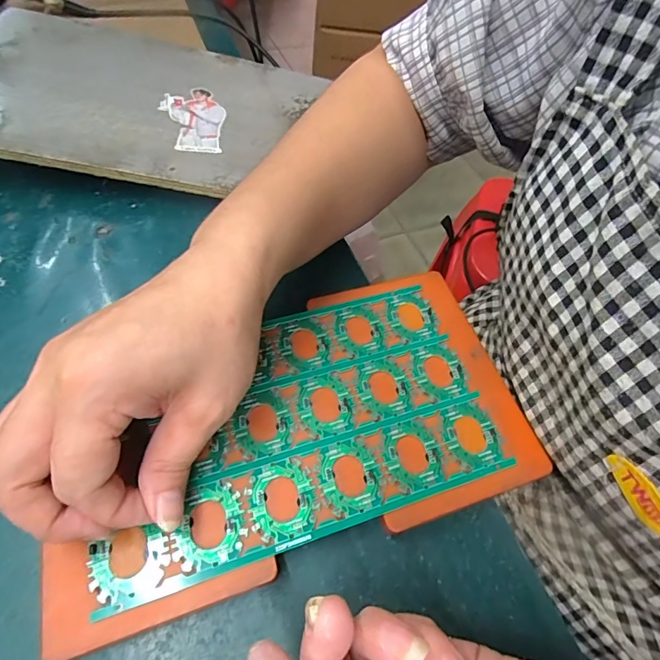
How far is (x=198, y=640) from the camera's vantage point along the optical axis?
0.642 ft

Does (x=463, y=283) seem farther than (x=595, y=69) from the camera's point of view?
Yes

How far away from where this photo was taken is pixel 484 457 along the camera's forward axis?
0.747 feet

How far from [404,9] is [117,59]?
127.4 cm

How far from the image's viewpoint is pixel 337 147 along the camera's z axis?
251 mm

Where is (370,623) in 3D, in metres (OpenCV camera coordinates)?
(0.014, 0.100, 0.152)

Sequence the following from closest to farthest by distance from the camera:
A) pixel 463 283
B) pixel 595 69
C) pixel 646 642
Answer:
pixel 595 69
pixel 646 642
pixel 463 283

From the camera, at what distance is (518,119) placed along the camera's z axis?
0.816ft

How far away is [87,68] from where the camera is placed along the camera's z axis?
1.222ft

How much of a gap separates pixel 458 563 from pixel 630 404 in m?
0.111

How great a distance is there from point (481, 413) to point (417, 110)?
0.200m

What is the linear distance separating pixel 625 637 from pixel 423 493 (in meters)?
0.138

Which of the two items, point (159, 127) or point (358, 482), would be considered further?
point (159, 127)

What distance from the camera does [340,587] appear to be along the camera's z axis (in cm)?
20.9

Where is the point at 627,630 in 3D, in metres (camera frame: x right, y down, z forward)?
(0.156, 0.158, 0.230)

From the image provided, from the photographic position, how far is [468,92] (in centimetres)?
24.2

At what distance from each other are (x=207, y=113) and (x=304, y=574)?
13.76 inches

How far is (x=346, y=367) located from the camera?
0.825 feet

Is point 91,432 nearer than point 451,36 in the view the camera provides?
Yes

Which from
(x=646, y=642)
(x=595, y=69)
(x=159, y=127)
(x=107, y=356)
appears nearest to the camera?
(x=107, y=356)

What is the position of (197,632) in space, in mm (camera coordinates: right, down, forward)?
(-57, 131, 197)

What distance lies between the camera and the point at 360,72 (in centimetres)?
29.4

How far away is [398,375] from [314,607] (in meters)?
0.131
